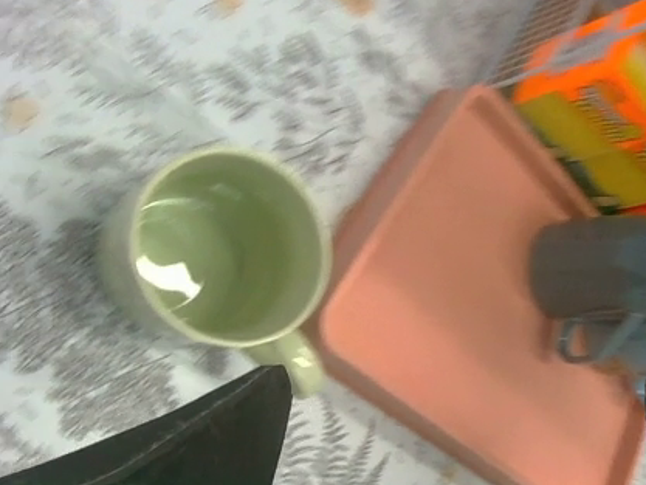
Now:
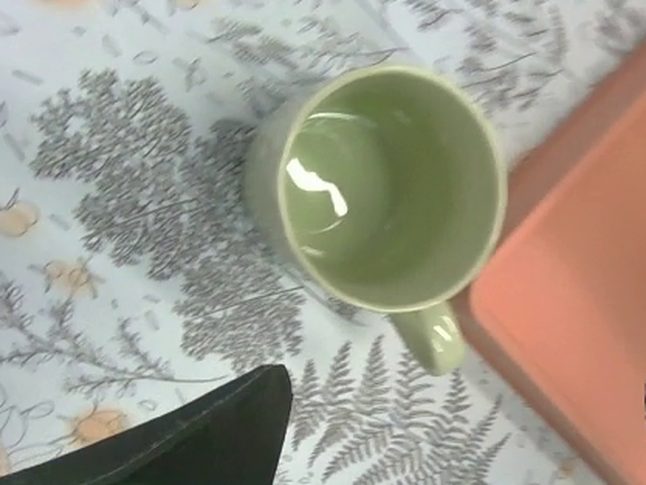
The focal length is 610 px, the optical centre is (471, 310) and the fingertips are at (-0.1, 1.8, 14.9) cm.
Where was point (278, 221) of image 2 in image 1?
[137, 289]
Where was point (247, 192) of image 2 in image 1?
[102, 279]
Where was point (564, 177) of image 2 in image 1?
[382, 220]
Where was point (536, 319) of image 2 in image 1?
[388, 344]
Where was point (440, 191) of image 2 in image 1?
[276, 245]
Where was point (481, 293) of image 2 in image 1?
[332, 328]
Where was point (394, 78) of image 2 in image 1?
[212, 159]
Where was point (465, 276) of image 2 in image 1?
[308, 305]
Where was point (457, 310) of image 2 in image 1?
[314, 346]
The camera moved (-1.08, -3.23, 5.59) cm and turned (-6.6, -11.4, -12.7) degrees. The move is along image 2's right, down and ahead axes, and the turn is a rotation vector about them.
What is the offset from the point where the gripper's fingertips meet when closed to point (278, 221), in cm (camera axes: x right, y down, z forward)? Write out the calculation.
Match in image 1: (137, 289)
Lens distortion: small
With the camera's turn undone = (137, 289) rotated by (6.6, 11.4, 12.7) degrees = (295, 167)
Shift in y = 167 - 221 = -54 px
Pixels from centre = 167 - 310 = -143 px
Depth = (focal length * move down - pixels from centre * move ahead) / shift = (610 * (-3.23) - (-143) * 5.59) / (-54) = (-1970.3 - (-799.37)) / (-54) = -1170.93 / (-54) = 21.7 cm
Right of the camera = (x - centre x) * depth / focal length = (278 - 471) * 21.7 / 610 = -6.9 cm
Down from the camera = (y - centre y) * depth / focal length = (221 - 310) * 21.7 / 610 = -3.2 cm
From the fingertips = (right, down, depth) - fingertips = (-6.9, -3.2, 21.7) - (-0.1, 1.8, 14.9) = (-6.8, -5.0, 6.8) cm
Between the fingers? no
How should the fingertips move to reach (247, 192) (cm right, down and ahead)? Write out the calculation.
Match in image 1: (102, 279)
Lens distortion: small
With the camera's turn undone = (102, 279) rotated by (6.6, 11.4, 12.7) degrees = (267, 152)
Shift in y = 152 - 192 = -40 px
Pixels from centre = 152 - 310 = -158 px
Depth = (focal length * move down - pixels from centre * move ahead) / shift = (610 * (-3.23) - (-158) * 5.59) / (-40) = (-1970.3 - (-883.22)) / (-40) = -1087.08 / (-40) = 27.2 cm
Right of the camera = (x - centre x) * depth / focal length = (247 - 471) * 27.2 / 610 = -10.0 cm
Down from the camera = (y - centre y) * depth / focal length = (192 - 310) * 27.2 / 610 = -5.3 cm
From the fingertips = (right, down, depth) - fingertips = (-10.0, -5.3, 27.2) - (-0.1, 1.8, 14.9) = (-9.9, -7.1, 12.3) cm
Between the fingers? no
